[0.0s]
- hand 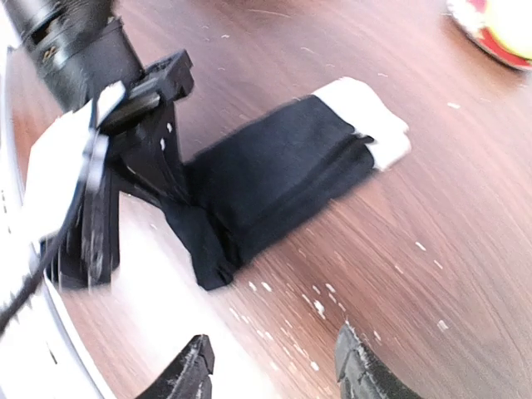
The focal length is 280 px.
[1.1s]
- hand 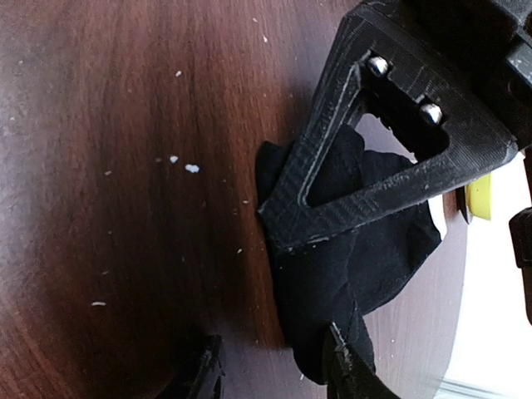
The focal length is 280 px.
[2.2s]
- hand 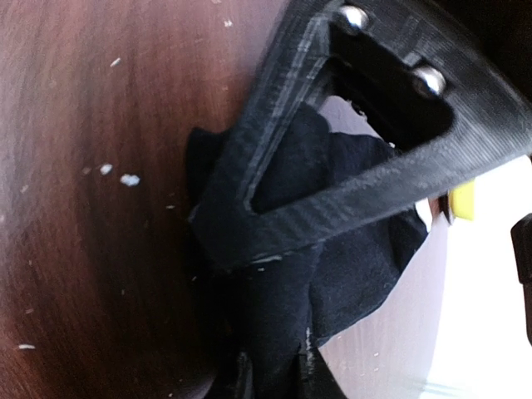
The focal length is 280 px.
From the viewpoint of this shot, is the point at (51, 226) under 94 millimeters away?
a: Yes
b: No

a

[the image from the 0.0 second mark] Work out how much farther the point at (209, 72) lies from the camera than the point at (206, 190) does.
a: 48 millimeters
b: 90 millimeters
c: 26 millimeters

a

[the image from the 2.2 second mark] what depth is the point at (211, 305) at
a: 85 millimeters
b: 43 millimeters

a

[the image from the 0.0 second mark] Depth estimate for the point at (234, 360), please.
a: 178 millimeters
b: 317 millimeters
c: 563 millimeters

a

